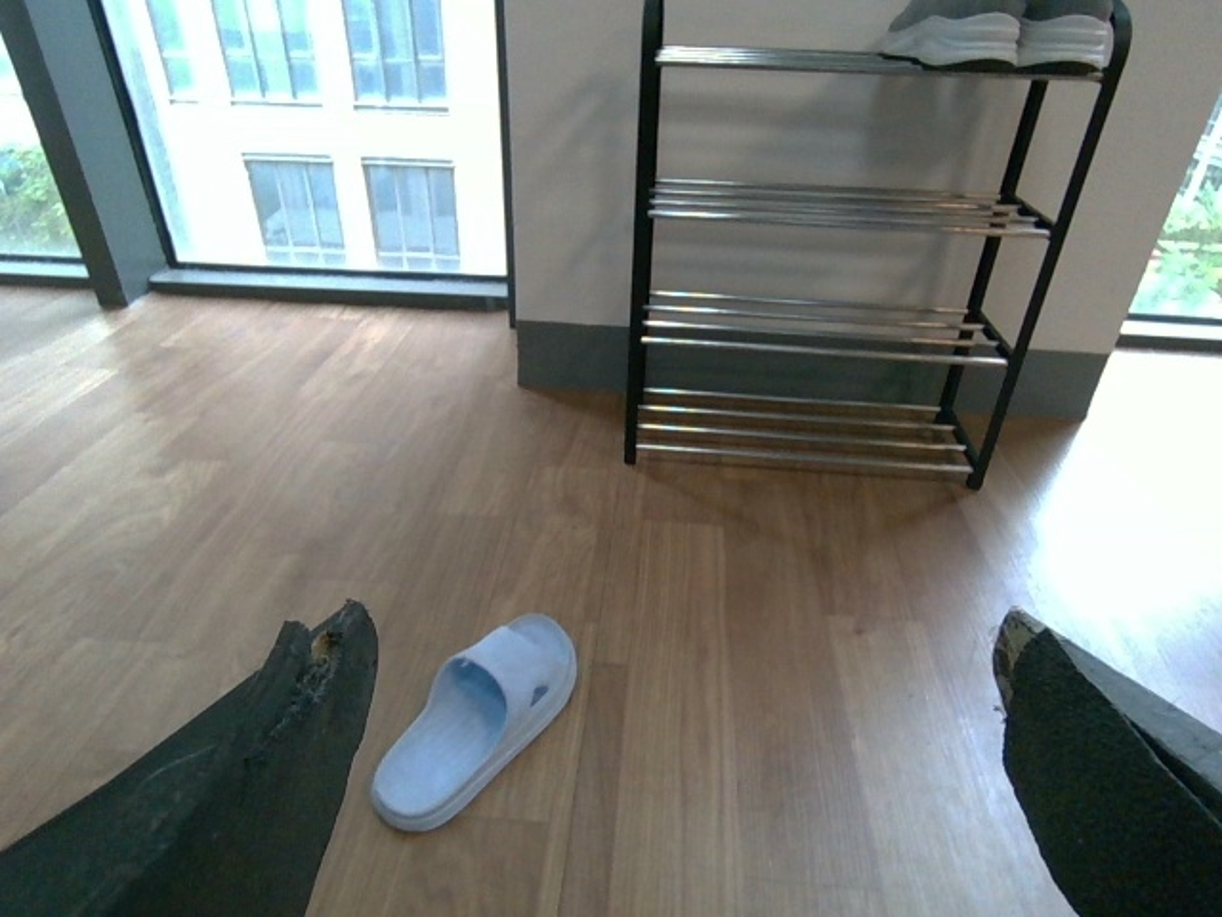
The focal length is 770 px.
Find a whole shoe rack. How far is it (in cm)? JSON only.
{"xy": [673, 421], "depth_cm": 119.4}
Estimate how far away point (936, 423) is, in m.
1.221
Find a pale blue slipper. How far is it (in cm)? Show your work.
Location: (506, 686)
Edges: (378, 812), (561, 629)
Size in the image = √((561 - 378)² + (812 - 629)²) = 259 px
Physical size ≈ 22.0 cm
Depth = focal length × physical size / size in the image = 770 × 22.0 / 259 = 65.4 cm
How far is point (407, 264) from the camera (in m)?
1.824
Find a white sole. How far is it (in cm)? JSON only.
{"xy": [940, 42], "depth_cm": 76.9}
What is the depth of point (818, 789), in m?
0.647
